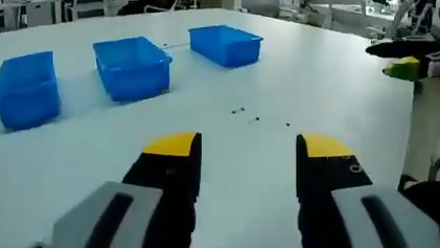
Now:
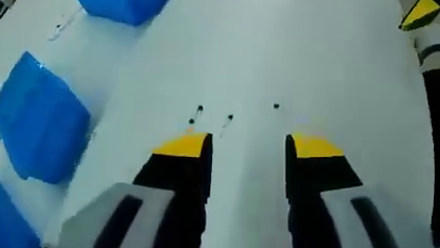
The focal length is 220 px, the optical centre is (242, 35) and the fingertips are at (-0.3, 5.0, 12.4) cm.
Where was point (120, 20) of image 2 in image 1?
[214, 59]
